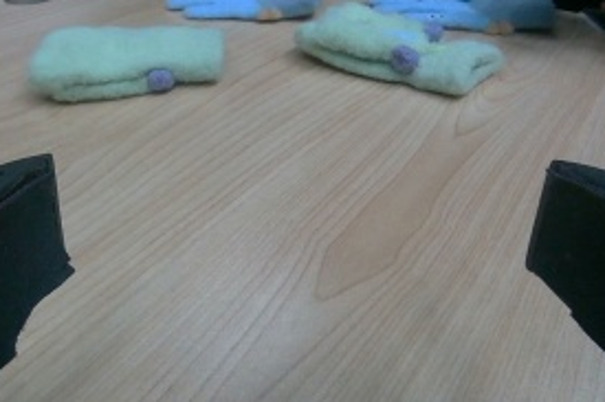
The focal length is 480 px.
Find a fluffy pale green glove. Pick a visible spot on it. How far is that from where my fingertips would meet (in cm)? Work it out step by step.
Where the fingertips would meet: pixel (291, 190), depth ≈ 11.4 cm
Fluffy pale green glove: pixel (372, 42), depth ≈ 28.3 cm
Ahead = object depth - fingertip depth = 28.3 - 11.4 = 16.9 cm
Right of the fingertips ≈ 6.3 cm
Down from the fingertips ≈ -7.6 cm
Total distance = √(ahead² + right² + down²) = √(16.9² + 6.3² + (-7.6)²) = 19.6 cm
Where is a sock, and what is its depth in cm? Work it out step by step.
Position in the image: (93, 62)
Edge pixels: (31, 63), (221, 63)
Size in the image = 221 - 31 = 190 px
True size ≈ 10.5 cm
Distance = focal length × true size / size in the image = 480 × 10.5 / 190 = 26.5 cm
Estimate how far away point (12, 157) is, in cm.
22.8
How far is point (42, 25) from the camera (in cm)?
37.7
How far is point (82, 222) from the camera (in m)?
0.19
